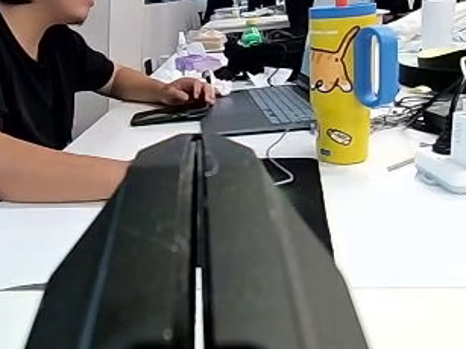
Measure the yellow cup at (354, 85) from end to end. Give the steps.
True size ≈ 20.3 cm
Edges: (354, 5), (354, 163)
Apparent size = 163 - 5 = 158 px
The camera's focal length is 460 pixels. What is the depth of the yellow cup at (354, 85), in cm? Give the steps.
Depth = focal length × true size / apparent size = 460 × 20.3 / 158 = 59.1 cm
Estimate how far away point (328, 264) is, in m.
0.061
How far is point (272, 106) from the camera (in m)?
0.917
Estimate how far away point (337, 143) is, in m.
0.607
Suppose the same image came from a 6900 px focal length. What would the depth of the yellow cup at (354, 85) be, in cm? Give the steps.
Depth = focal length × true size / apparent size = 6900 × 20.3 / 158 = 886.5 cm
